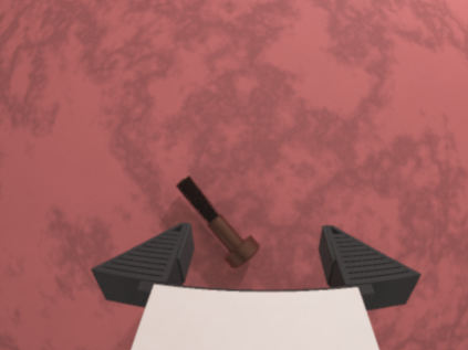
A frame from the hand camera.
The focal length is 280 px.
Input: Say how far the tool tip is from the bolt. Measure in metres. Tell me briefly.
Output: The gap is 0.027 meters.
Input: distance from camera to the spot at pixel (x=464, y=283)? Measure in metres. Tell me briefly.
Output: 0.179 meters.
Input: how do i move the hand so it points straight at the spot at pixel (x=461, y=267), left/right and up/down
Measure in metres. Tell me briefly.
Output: You'd go 0.175 meters right and 0.067 meters down.
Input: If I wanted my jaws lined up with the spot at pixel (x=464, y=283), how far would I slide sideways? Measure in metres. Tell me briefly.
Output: Probably 0.179 meters right.
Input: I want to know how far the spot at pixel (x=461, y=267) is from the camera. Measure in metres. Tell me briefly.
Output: Looks like 0.182 meters.
